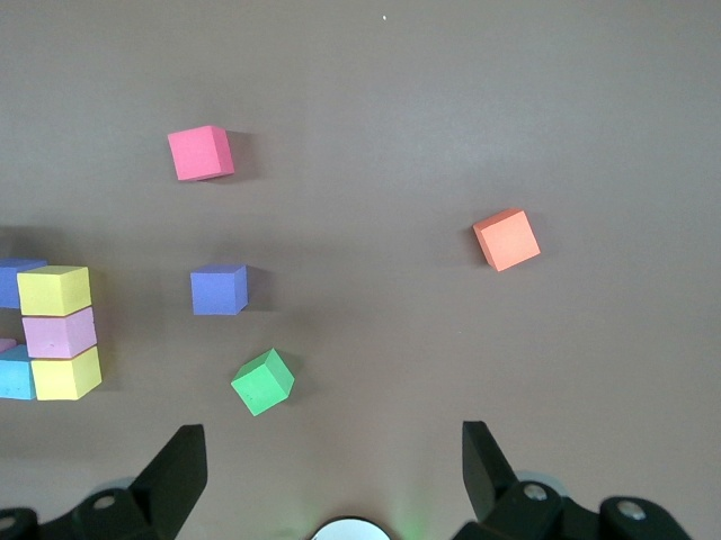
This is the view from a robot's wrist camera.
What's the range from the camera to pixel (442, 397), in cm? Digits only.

67.9

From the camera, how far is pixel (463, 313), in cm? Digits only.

65.0

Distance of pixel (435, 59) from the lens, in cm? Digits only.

57.9

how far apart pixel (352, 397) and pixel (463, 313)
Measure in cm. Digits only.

21.8

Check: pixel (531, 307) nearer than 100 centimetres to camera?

Yep

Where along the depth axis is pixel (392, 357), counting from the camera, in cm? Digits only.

66.8

